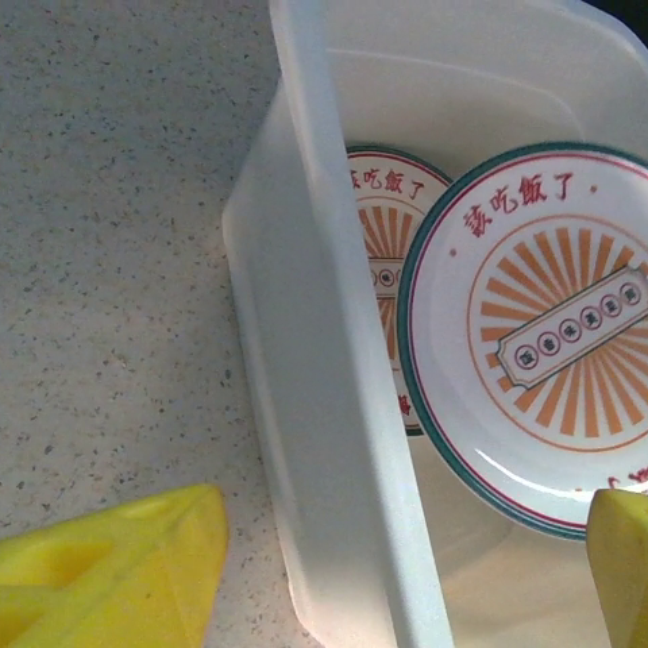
How far should you strafe to line up with the plastic bin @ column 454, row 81? In millimetres, please. A rough figure will do. Answer in JSON. Use signs: + is right. -> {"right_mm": 25}
Please tell me if, in the camera image, the end effector must shift up or down to be aimed at the plastic bin. Answer in JSON. -> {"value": "up"}
my fingertips and the plate @ column 582, row 323, less than 300 millimetres apart? Answer in JSON. -> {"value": true}
